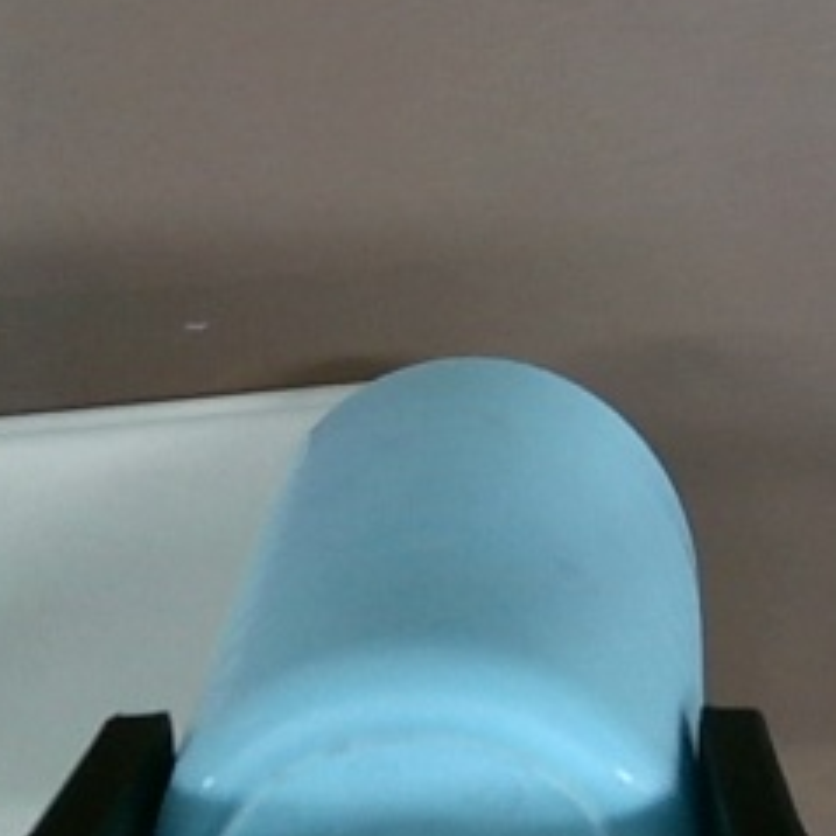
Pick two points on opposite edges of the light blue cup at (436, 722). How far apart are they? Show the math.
Actual size ≈ 5.3 cm
Opposite edges: (197, 722), (697, 722)
Apparent size = 697 - 197 = 500 px
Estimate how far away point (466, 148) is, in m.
0.255
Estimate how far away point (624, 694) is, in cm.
14.2
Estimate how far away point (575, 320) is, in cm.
25.8
